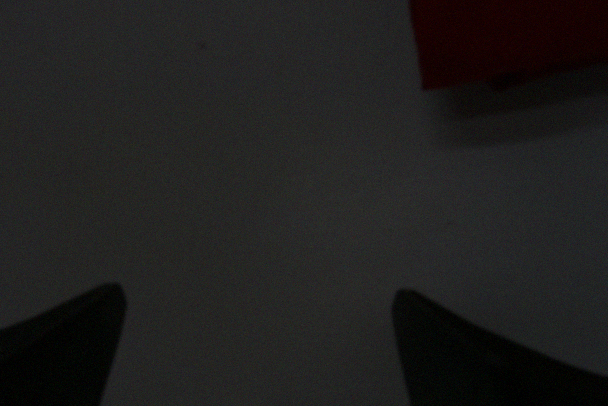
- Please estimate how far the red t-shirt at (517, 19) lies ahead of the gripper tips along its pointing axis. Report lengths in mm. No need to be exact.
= 150
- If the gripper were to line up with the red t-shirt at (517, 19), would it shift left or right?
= right
